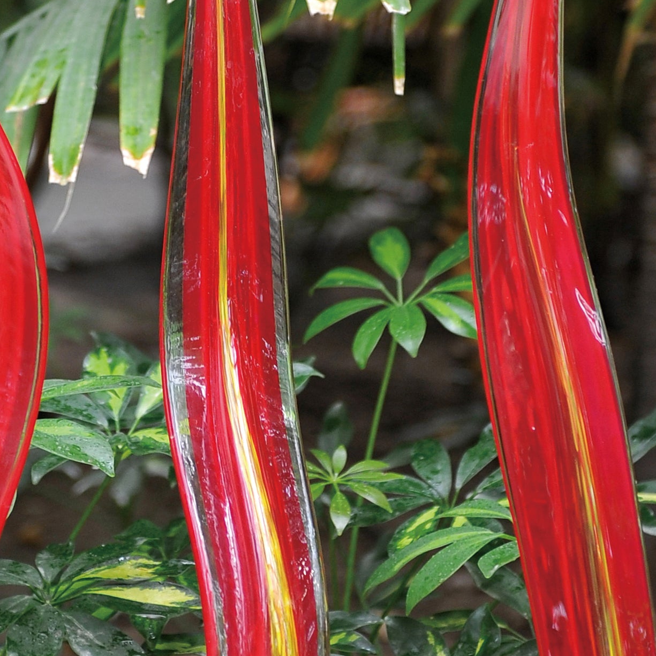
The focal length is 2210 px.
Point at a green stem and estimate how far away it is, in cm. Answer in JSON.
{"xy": [370, 450], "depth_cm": 164.1}
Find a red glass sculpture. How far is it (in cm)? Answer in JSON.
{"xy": [243, 454], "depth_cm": 127.2}
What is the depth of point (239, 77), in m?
1.280
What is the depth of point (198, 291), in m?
1.287
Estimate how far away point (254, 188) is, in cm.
128.3
